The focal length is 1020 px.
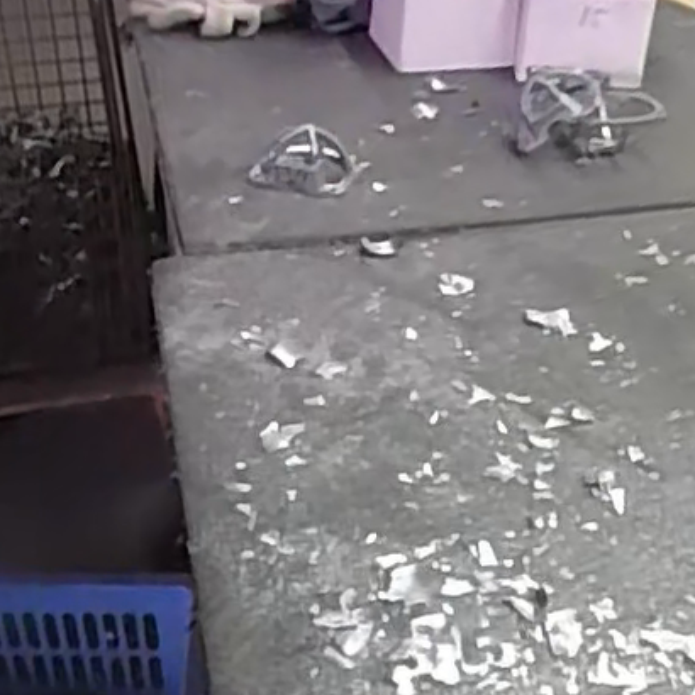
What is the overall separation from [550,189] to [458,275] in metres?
0.188

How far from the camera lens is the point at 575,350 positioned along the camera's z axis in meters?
0.694

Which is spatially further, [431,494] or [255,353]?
[255,353]

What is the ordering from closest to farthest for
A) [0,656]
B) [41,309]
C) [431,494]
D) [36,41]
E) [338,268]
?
[431,494] < [338,268] < [0,656] < [41,309] < [36,41]

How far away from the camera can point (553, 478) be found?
0.588 metres

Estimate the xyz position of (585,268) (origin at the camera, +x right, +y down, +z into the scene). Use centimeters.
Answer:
(18.5, -6.1, 79.3)

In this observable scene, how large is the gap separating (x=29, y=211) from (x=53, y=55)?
68.1cm

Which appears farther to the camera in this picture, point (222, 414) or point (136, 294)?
point (136, 294)

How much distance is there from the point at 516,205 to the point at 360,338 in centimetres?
24.3

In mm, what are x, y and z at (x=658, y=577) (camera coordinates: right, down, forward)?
(159, 117, 529)

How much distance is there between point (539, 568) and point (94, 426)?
1.264m

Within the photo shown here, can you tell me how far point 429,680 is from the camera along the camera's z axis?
471mm

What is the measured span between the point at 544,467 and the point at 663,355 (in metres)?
0.156

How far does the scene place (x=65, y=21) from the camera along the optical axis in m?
2.203

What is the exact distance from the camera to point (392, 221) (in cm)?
83.1

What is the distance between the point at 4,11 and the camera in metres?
2.198

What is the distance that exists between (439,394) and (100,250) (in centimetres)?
122.8

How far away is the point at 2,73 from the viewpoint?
2.255 m

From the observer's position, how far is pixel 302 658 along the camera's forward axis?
47.7 centimetres

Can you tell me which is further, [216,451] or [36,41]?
[36,41]

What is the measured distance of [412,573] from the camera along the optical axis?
522 mm

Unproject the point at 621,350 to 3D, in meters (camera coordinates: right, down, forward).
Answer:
(0.186, 0.002, 0.697)

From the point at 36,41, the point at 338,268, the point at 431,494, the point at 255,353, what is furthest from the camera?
the point at 36,41
